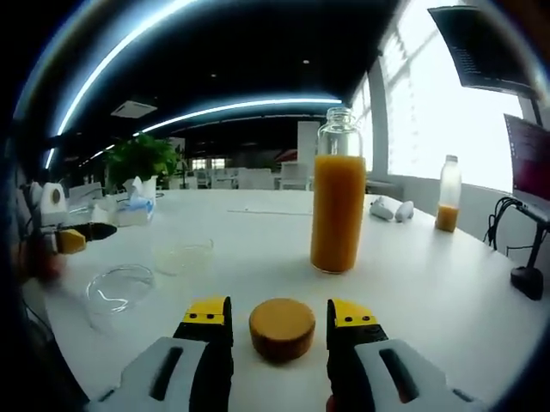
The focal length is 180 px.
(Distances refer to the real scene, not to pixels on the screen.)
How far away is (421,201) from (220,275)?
162.9cm

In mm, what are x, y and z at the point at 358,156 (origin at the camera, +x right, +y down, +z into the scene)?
(89, -66, 196)

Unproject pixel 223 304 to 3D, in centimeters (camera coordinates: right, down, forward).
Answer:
(-3.3, 5.1, 8.9)

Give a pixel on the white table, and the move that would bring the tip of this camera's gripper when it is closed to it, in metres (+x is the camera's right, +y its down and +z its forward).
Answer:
[430,292], offset (0.166, 0.042, 0.024)

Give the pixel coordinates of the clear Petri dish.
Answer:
(182, 255)

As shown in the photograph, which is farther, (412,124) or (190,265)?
(412,124)

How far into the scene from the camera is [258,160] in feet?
16.25

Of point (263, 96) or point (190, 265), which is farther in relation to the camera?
point (263, 96)

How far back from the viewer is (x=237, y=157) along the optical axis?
4.92 metres

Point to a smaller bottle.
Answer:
(447, 206)

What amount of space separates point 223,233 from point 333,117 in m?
0.30

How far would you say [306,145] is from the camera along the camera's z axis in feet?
15.52

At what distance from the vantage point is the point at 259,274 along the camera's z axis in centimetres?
22.0

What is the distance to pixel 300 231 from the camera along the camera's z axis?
0.38 meters

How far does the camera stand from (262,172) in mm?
2869

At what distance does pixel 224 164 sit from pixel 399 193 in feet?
14.93

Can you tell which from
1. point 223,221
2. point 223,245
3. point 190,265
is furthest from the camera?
point 223,221

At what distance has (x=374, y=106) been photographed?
228.7 cm

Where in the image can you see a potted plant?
(137, 159)

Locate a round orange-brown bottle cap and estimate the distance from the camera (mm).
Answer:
(281, 328), 102 mm

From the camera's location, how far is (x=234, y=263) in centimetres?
24.1

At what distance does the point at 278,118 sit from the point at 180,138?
10.119 feet
